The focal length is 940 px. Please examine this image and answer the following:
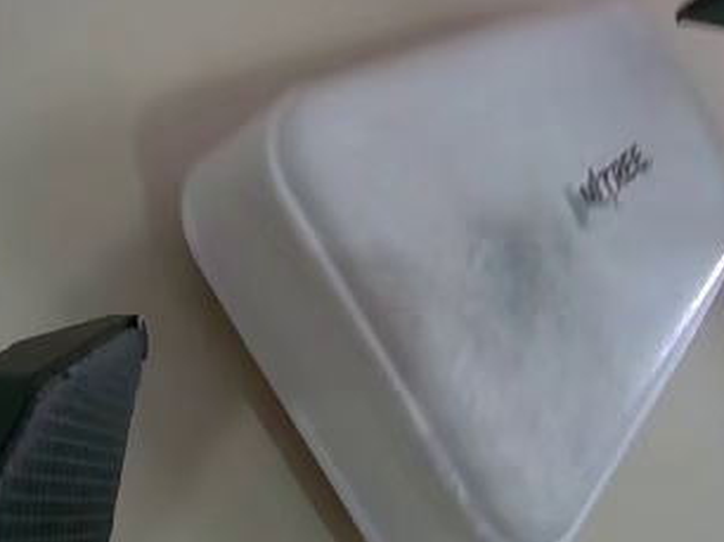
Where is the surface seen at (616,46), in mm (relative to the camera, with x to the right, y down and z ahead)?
(63, -56, 229)

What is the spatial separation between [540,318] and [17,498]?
9.9 cm

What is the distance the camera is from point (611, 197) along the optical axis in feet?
0.625

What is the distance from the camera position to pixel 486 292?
143 millimetres

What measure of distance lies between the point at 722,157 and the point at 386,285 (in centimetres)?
17.4

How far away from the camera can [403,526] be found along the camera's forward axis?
13.4cm

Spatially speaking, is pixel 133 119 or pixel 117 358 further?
pixel 133 119

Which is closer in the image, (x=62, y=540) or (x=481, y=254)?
(x=62, y=540)

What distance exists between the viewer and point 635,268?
18.6cm

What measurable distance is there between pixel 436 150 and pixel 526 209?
0.023m

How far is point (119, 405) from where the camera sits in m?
0.095

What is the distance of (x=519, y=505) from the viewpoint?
0.424 ft

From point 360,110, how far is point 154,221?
3.5cm

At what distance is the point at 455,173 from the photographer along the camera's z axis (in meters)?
0.150

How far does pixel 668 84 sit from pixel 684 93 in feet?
0.034

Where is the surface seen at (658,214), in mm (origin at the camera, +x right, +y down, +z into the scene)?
(66, -13, 207)

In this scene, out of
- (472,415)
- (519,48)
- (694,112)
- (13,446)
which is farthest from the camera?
(694,112)

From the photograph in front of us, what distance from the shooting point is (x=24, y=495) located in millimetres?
70

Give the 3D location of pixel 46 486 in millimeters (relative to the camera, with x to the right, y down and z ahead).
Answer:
(-25, 17, 74)

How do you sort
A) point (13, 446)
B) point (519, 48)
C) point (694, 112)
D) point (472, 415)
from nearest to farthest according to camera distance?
1. point (13, 446)
2. point (472, 415)
3. point (519, 48)
4. point (694, 112)

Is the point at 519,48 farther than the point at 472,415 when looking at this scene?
Yes

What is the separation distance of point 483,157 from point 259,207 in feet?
0.161

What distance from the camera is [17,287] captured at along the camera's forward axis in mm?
124
